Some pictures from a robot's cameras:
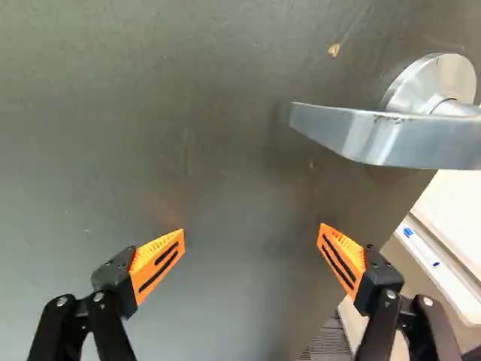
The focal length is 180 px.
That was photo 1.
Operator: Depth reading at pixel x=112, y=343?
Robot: 8 cm
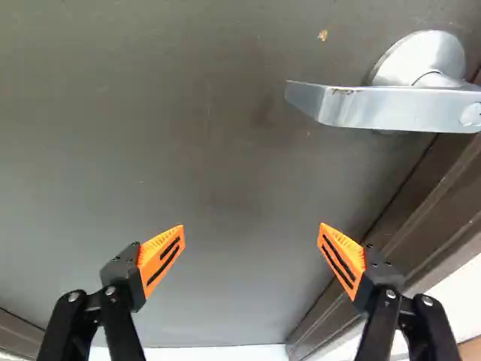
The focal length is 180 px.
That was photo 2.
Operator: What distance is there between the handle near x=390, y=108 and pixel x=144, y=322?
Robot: 70 cm
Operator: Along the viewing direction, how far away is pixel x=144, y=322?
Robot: 50 cm
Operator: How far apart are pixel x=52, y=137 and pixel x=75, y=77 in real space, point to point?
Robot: 8 cm
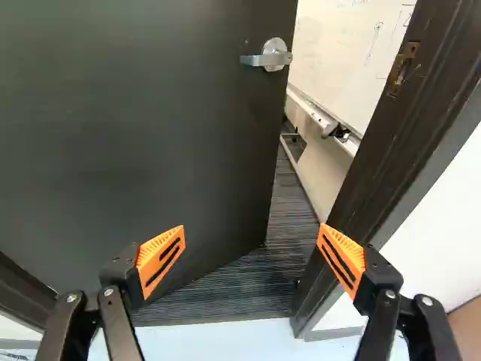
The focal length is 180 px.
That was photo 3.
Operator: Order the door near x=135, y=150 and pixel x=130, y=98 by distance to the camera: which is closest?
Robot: pixel x=130, y=98
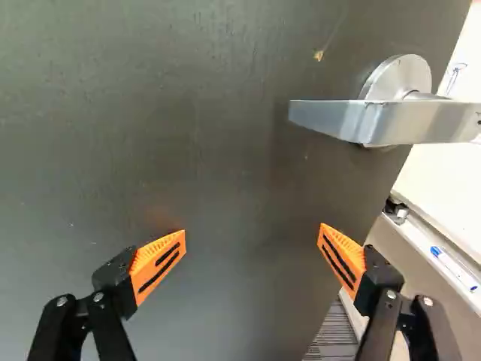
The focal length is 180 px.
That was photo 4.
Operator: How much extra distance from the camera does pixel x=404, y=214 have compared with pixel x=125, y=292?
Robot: 47 cm
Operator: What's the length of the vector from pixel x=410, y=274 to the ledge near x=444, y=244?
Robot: 24 cm
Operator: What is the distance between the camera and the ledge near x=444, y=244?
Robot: 47 cm
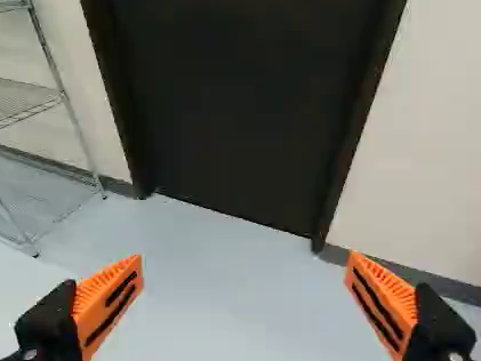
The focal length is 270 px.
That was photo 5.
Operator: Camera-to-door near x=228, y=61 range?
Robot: 93 cm
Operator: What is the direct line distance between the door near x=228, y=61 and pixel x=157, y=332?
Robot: 93 cm
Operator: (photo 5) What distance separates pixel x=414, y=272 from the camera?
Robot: 102 cm
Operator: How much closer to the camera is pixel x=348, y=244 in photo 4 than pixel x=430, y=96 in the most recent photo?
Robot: 58 cm
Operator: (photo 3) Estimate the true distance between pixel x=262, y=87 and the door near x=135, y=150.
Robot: 43 cm
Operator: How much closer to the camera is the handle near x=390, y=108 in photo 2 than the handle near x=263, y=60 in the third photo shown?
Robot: 38 cm
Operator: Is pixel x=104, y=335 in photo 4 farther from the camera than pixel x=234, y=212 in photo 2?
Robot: no
